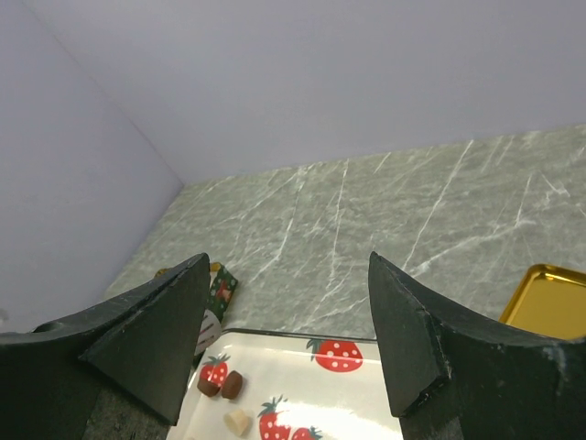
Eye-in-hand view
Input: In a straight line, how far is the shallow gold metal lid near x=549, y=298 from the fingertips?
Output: 37.7 cm.
